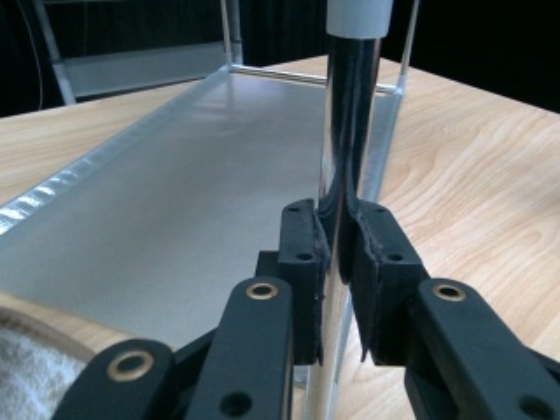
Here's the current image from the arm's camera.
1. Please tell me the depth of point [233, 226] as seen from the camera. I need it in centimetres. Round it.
Estimated at 29 cm.
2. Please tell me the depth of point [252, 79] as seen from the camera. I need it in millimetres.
Its depth is about 563 mm.
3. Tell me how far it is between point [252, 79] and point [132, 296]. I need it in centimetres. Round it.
roughly 41 cm
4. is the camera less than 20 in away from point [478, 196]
Yes.
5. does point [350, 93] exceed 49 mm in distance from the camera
Yes.
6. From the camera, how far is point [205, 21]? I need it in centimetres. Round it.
187 cm or so.
